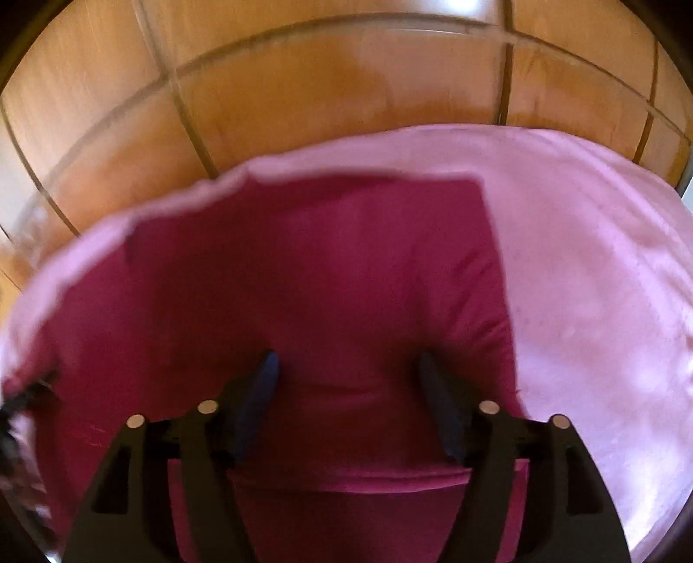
the surface at x=180, y=350 depth from viewpoint	14.1 cm
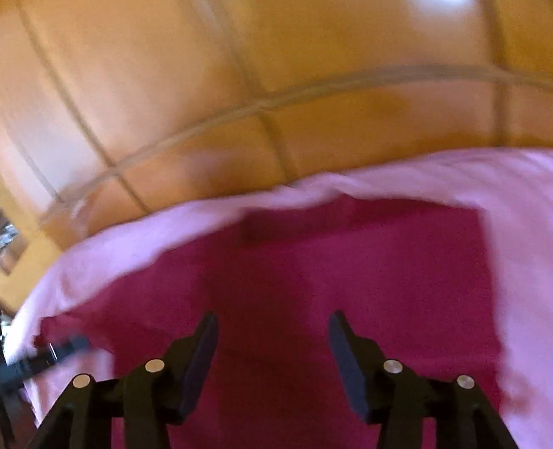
the surface at x=104, y=261 depth from viewpoint	53.5 cm
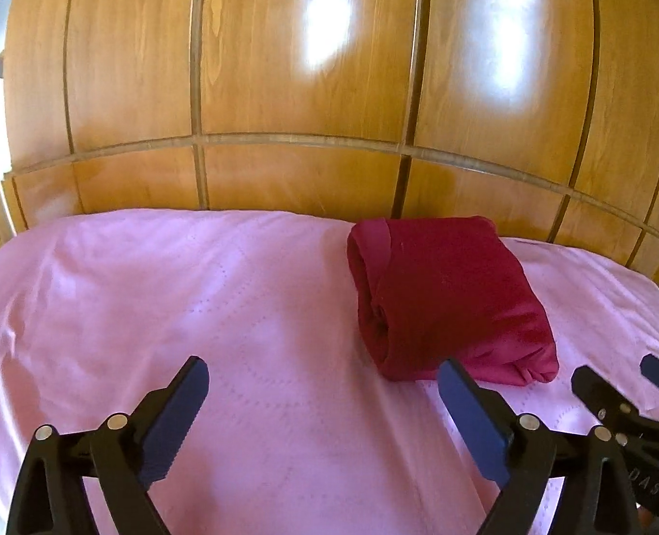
the surface at x=304, y=366 depth from viewpoint	27.0 cm
